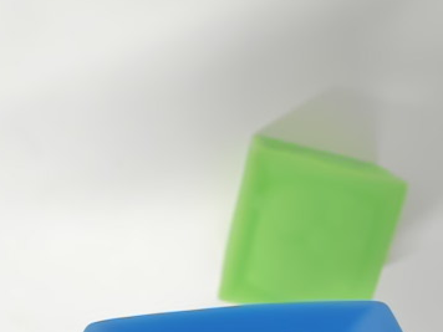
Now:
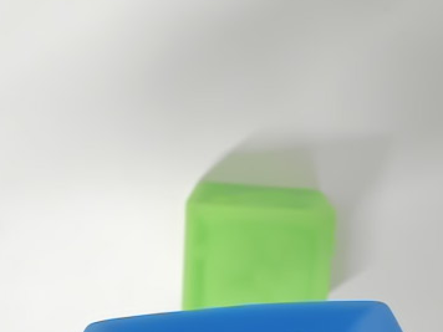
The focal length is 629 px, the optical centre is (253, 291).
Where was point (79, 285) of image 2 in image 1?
[106, 227]
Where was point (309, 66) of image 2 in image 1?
[389, 34]
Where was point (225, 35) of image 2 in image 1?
out of view
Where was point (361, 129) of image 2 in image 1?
[430, 110]
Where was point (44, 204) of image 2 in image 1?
[84, 134]
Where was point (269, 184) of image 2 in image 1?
[325, 152]
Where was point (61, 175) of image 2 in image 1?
[108, 106]
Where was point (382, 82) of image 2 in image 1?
out of view
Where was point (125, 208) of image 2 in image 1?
[169, 152]
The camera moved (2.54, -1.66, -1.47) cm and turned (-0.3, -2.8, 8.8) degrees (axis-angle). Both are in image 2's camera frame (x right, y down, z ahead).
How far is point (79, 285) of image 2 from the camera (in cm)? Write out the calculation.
Same point in image 1: (106, 227)
Lens distortion: small
Corrected for the turn = (106, 227) rotated by (0.3, 2.8, -8.8) degrees = (130, 245)
Disparity in x = 130 - 79 = 51 px
Pixels from centre = 130 - 253 = -123 px
Depth = (focal length * move right - pixels from centre * move ahead) / disparity = (629 * 2.54 - (-123) * (-1.47)) / 51 = (1597.66 - 180.81) / 51 = 1416.85 / 51 = 27.8 cm
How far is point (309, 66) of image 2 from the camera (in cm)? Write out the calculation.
Same point in image 1: (389, 34)
Lens distortion: small
Corrected for the turn = (389, 34) rotated by (0.3, 2.8, -8.8) degrees = (380, 7)
Disparity in x = 380 - 309 = 71 px
Pixels from centre = 380 - 253 = 127 px
Depth = (focal length * move right - pixels from centre * move ahead) / disparity = (629 * 2.54 - 127 * (-1.47)) / 71 = (1597.66 - (-186.69)) / 71 = 1784.35 / 71 = 25.1 cm
